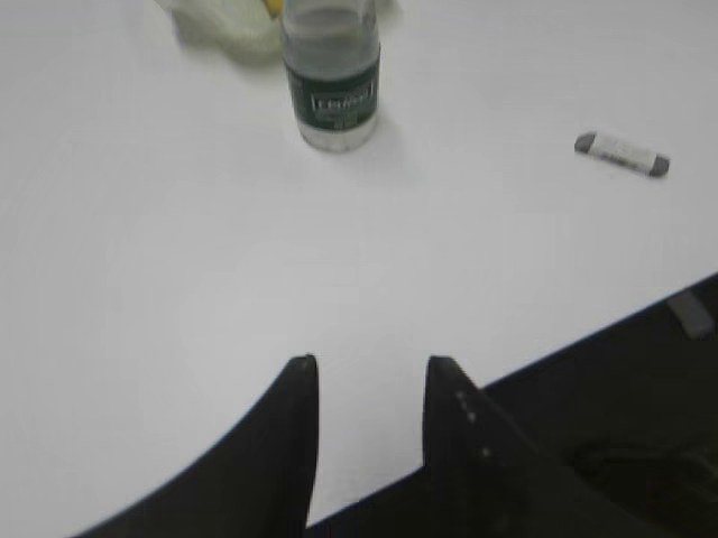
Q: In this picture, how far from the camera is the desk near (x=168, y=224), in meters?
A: About 0.381m.
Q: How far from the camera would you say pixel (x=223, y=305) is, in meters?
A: The depth is 0.353m.
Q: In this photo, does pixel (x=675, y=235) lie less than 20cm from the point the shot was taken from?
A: no
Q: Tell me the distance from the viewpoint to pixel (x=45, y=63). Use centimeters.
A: Pixel (x=45, y=63) sits about 45.4cm away.
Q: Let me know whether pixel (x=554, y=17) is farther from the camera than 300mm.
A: yes
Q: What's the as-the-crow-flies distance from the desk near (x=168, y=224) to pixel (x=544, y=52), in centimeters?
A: 32.7cm or so.
